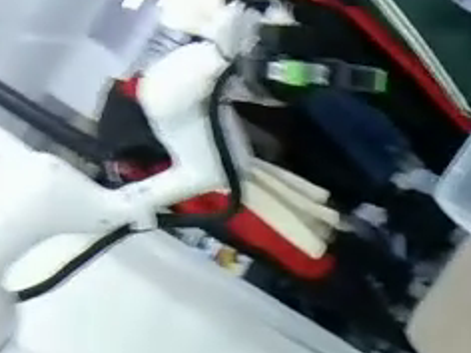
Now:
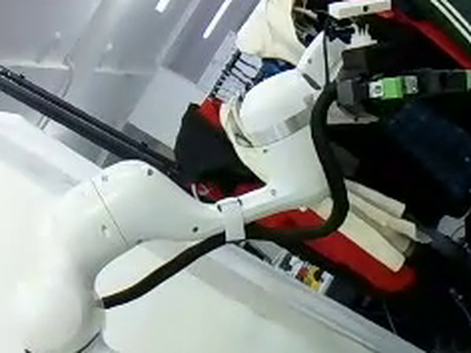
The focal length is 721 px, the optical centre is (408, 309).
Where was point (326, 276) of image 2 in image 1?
[243, 258]
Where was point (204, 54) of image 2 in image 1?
[127, 26]
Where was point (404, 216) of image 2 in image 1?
[327, 203]
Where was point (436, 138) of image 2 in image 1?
[360, 124]
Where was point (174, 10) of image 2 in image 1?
out of view
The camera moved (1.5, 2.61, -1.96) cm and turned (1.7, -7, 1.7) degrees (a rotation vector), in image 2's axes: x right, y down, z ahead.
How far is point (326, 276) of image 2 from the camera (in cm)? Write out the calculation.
Same point in image 1: (243, 258)
Lens distortion: small
With the camera's turn undone = (243, 258) rotated by (-1.7, 7, -1.7) degrees = (333, 284)
Disparity in y = 284 − 276 = 8 px, too small to triangulate
Estimated depth ≈ 258.8 cm
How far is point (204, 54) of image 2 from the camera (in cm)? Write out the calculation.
Same point in image 1: (127, 26)
Lens distortion: too large to triangulate
Estimated depth ≈ 641.8 cm
